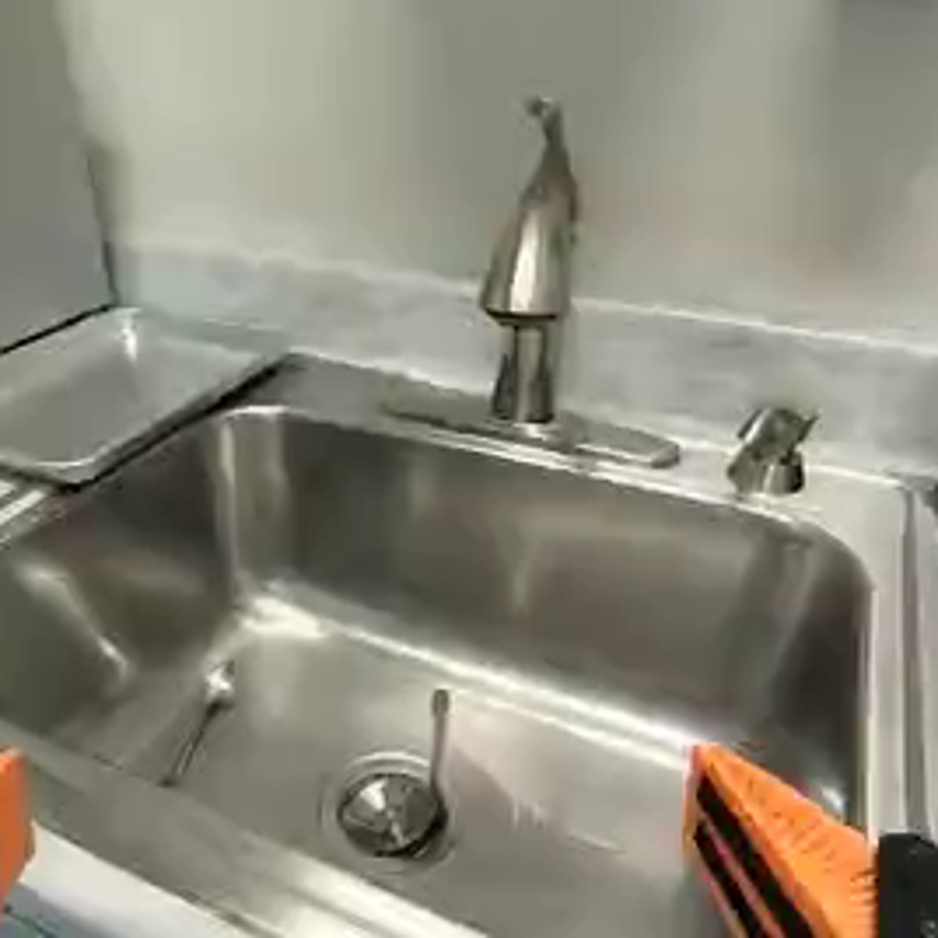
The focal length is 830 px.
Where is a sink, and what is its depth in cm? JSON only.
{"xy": [428, 600], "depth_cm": 74.8}
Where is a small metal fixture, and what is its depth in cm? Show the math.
Location: (775, 449)
Edge pixels: (762, 491), (776, 405)
Size in the image = √((776 - 762)² + (491 - 405)²) = 87 px
Actual size ≈ 6.2 cm
Depth = focal length · actual size / size in the image = 830 · 6.2 / 87 = 59.1 cm
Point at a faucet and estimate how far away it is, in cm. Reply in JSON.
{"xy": [530, 281], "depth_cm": 43.2}
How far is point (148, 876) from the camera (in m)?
0.357
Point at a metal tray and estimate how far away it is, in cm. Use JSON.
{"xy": [78, 390], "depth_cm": 78.3}
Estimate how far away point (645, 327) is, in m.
0.689
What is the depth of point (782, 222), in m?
0.630
